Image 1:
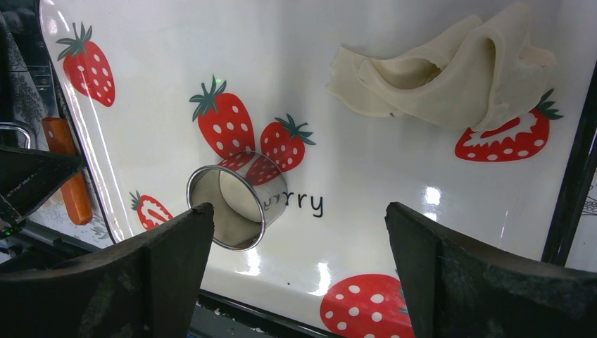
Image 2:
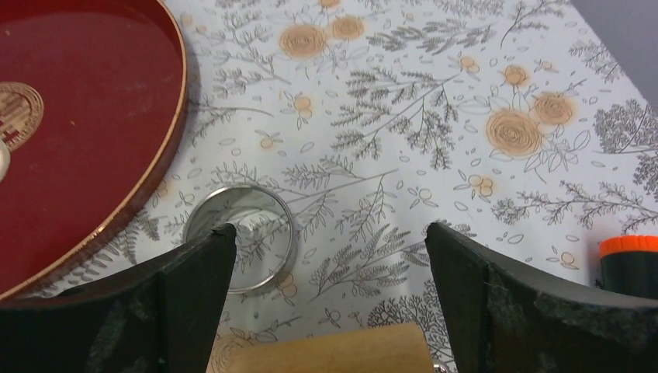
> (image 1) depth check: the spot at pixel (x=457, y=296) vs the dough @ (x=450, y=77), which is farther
The dough @ (x=450, y=77), it's more distant.
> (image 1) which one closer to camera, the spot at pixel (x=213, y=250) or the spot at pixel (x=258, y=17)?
The closer one is the spot at pixel (x=258, y=17).
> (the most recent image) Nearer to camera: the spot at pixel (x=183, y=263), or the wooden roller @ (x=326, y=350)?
The spot at pixel (x=183, y=263) is closer.
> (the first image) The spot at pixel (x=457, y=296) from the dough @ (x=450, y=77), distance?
~8.8cm
